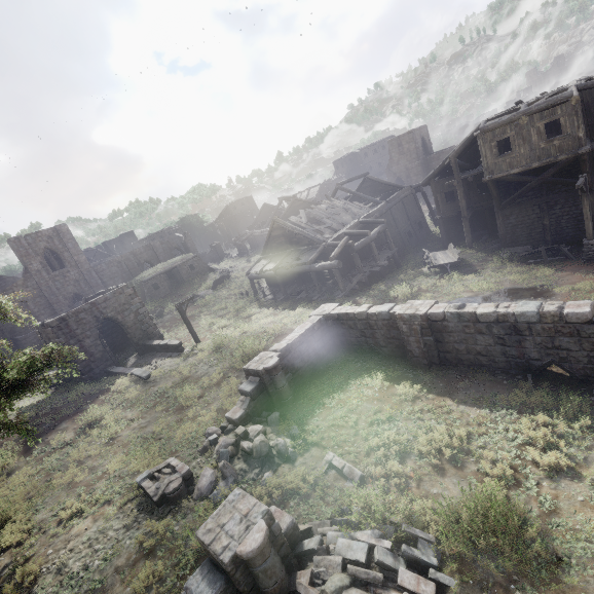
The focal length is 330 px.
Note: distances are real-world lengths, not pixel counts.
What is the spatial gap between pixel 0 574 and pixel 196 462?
233 inches

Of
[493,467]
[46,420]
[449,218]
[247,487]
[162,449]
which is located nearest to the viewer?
[493,467]

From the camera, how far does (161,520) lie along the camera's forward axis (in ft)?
32.6

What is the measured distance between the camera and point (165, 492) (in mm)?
10368

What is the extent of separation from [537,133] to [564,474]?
18.9 m

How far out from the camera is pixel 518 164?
2005 cm

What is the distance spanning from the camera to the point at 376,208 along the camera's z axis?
99.8ft

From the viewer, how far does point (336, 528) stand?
7.83m

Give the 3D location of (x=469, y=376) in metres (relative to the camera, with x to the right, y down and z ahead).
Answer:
(6.40, 2.96, 12.32)

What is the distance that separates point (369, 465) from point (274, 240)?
2325 centimetres

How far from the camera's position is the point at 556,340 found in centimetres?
1044

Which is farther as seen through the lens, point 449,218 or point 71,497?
point 449,218

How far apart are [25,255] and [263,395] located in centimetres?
3772

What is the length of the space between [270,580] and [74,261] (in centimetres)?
4399

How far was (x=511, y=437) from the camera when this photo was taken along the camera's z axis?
9282 mm

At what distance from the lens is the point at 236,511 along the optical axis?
291 inches

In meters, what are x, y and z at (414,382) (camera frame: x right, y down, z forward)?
(4.51, 3.30, 12.69)

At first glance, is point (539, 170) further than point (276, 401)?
Yes

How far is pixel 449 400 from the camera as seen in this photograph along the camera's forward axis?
1145cm

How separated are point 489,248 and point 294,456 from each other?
22.5m

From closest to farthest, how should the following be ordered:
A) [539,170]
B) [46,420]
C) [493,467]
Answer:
[493,467] → [46,420] → [539,170]

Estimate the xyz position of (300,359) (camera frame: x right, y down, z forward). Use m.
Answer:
(0.16, 2.90, 15.32)

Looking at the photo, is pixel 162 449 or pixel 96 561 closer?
pixel 96 561
